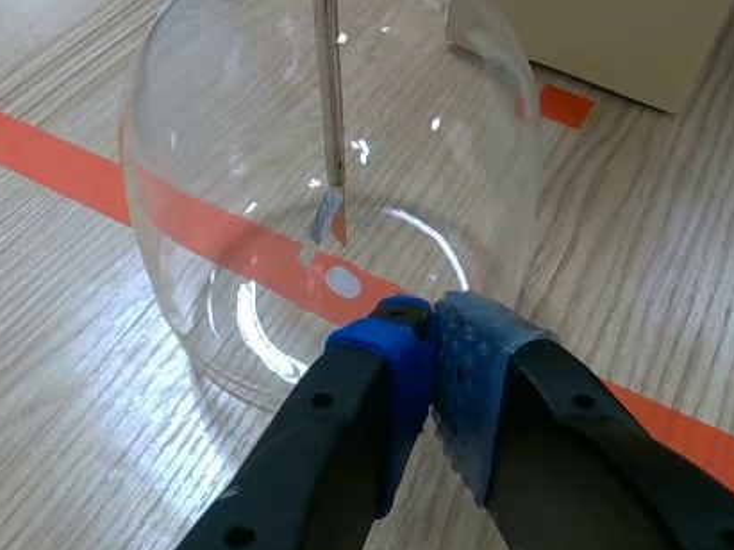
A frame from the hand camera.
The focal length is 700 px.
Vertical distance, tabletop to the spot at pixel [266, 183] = 7 centimeters.
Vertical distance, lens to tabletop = 16 centimeters.
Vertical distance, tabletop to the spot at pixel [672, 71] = 2 centimeters.
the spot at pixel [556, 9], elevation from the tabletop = 3 centimeters.
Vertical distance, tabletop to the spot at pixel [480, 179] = 6 centimeters.
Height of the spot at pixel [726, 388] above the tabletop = 0 centimeters.
